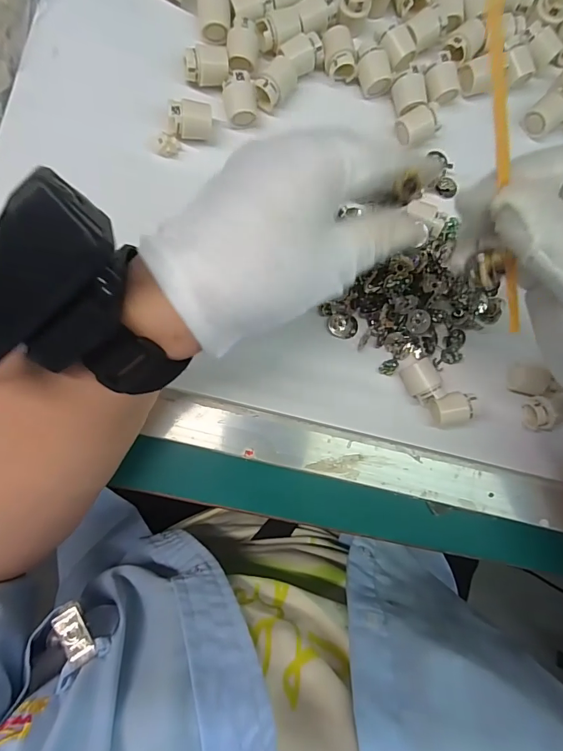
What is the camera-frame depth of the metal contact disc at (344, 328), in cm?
27.3
